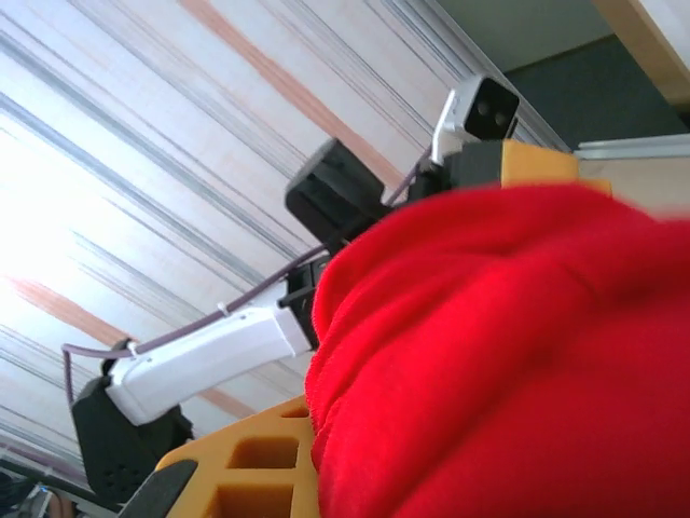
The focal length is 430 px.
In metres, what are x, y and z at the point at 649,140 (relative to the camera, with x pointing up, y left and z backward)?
(0.179, -0.477, -0.653)

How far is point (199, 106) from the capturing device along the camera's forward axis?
69.0 centimetres

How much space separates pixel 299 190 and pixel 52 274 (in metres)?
0.578

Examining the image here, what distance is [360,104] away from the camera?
74.6 cm

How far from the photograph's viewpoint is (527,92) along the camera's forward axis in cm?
295.6

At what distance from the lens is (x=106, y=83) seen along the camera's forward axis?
0.653 m

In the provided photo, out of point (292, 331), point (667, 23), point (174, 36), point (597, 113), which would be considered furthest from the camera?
point (597, 113)

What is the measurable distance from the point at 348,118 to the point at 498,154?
54.9 centimetres

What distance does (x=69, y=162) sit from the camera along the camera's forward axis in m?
0.664

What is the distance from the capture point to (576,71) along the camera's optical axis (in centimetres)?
259.6

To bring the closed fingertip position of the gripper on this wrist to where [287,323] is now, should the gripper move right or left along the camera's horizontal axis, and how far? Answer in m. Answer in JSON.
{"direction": "left", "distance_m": 0.047}

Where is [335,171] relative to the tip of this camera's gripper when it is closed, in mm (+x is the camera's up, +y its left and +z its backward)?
(99, 6, -229)

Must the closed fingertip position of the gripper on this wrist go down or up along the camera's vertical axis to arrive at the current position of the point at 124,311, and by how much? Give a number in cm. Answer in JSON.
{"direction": "down", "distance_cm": 6.1}

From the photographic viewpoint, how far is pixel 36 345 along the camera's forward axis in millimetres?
712

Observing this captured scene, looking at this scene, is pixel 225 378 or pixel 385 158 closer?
pixel 225 378

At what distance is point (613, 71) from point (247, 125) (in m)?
2.367

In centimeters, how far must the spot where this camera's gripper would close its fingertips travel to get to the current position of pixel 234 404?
77.7

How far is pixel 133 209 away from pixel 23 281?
0.690 feet

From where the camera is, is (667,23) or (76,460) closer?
(667,23)

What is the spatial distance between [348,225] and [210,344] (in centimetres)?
15.8

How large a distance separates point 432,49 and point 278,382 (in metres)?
0.675

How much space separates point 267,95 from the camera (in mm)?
710

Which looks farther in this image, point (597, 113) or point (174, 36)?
point (597, 113)

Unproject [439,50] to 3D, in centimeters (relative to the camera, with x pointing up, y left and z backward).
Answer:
(36.5, -17.2, -74.9)

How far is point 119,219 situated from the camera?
697 millimetres

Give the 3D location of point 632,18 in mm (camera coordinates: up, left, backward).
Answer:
(321, -393, -571)

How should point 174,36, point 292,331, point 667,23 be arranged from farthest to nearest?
point 174,36
point 667,23
point 292,331
